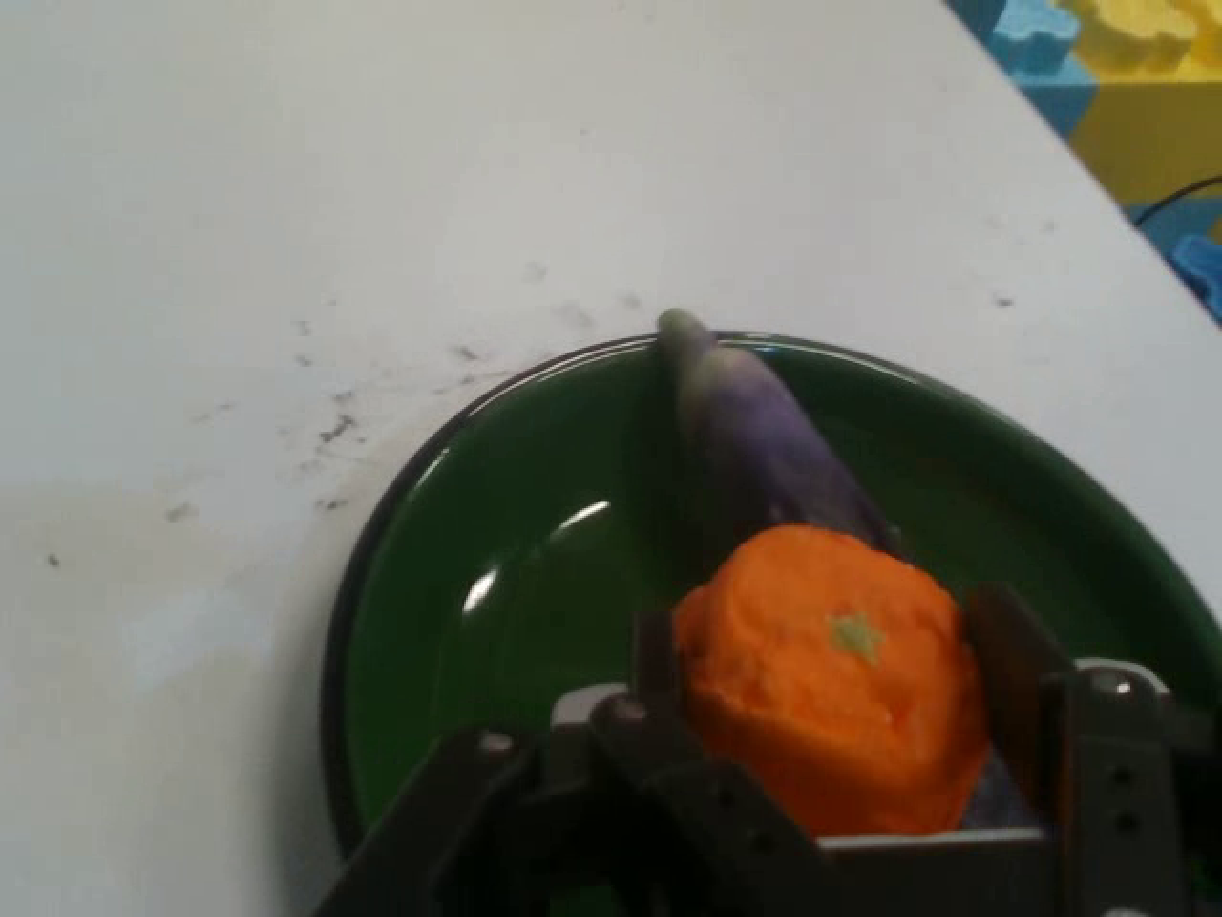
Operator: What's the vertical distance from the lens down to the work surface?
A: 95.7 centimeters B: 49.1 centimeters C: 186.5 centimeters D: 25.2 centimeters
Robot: D
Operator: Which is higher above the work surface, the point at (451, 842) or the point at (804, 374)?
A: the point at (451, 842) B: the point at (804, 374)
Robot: A
